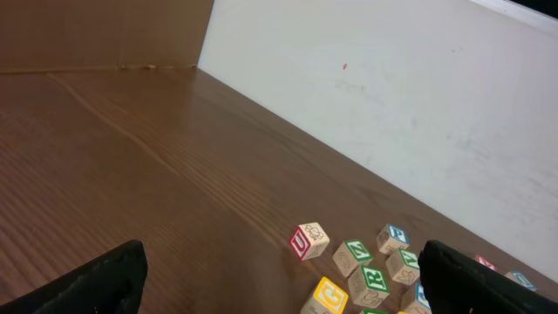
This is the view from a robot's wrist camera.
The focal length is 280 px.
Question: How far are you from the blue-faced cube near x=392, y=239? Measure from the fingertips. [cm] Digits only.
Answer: 34.1

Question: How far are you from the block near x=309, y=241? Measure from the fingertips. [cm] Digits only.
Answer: 23.7

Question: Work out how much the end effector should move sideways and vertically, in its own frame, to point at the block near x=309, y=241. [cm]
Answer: right: 3.2 / down: 15.4

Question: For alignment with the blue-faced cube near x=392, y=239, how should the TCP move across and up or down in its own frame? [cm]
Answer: right: 15.4 / down: 20.0

